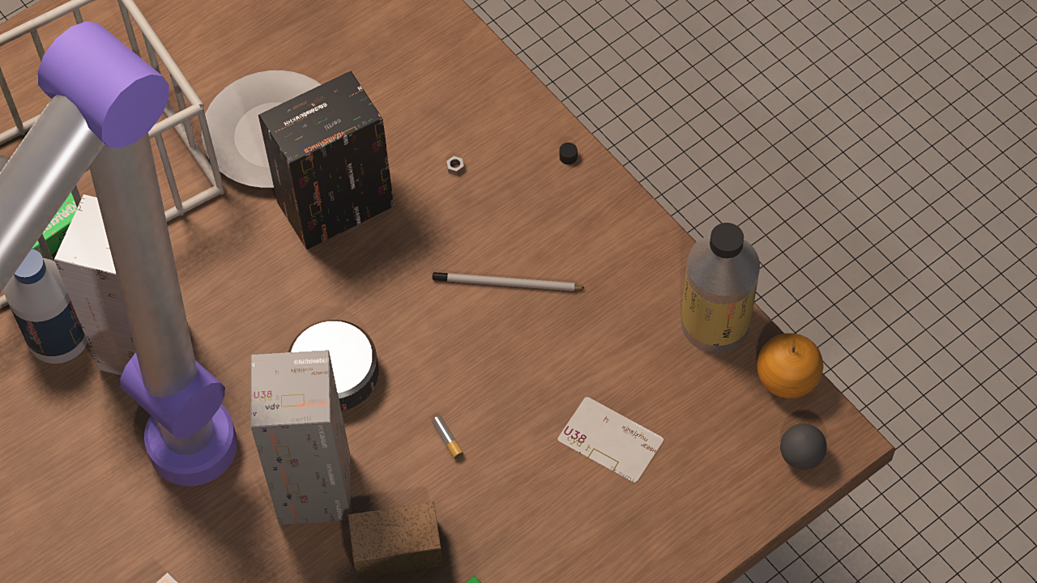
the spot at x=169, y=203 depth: 2.11 metres
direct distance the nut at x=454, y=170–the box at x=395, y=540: 0.42 metres
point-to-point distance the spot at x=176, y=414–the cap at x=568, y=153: 0.51 metres
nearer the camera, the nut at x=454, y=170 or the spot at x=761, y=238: the nut at x=454, y=170
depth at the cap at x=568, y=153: 2.12 metres
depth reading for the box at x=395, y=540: 1.89 metres
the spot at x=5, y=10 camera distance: 3.09 metres
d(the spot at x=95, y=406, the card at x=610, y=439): 0.49 metres
